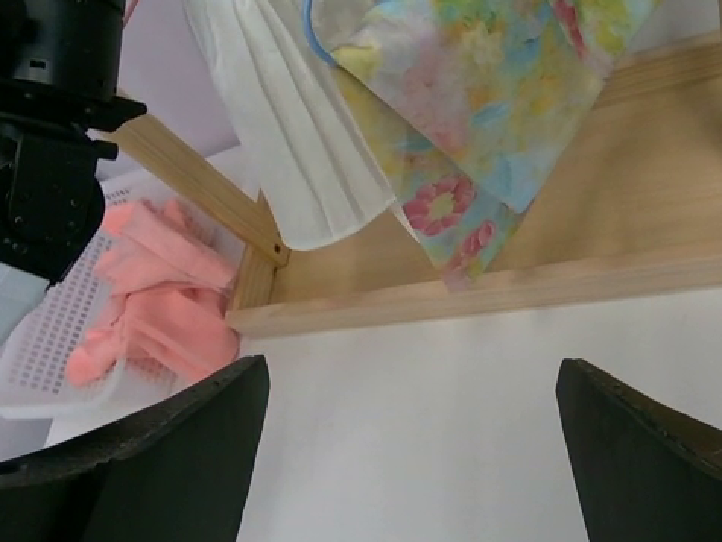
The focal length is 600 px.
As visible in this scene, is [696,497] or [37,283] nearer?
[696,497]

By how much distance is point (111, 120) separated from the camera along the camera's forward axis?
33.7 cm

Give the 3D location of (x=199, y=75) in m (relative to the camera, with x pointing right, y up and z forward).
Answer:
(-0.237, 0.291, 0.912)

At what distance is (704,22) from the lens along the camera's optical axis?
1.749ft

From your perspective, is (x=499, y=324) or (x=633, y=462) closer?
(x=633, y=462)

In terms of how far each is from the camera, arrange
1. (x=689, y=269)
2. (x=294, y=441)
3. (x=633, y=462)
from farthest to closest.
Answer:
(x=294, y=441)
(x=689, y=269)
(x=633, y=462)

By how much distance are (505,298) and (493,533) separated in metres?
0.201

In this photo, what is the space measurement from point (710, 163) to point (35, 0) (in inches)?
19.18

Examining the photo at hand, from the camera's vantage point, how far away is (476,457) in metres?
0.502

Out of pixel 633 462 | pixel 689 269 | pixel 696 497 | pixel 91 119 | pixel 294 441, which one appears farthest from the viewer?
pixel 294 441

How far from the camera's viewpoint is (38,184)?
30.7 centimetres

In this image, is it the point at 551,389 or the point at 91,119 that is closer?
the point at 91,119

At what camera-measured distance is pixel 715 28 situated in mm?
525

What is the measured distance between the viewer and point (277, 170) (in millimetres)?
421

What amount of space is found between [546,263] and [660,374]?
0.140 meters

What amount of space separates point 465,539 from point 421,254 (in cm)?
27.5

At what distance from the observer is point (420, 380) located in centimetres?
55.8

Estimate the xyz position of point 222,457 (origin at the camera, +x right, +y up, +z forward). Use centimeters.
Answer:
(-2.8, -3.8, 12.1)

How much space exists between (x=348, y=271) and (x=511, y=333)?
8.14 inches

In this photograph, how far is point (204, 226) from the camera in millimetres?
747

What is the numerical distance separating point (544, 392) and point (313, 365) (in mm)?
254

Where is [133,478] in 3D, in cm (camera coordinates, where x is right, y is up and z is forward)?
(-3.3, -3.0, 8.7)

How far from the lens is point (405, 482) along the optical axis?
0.532m
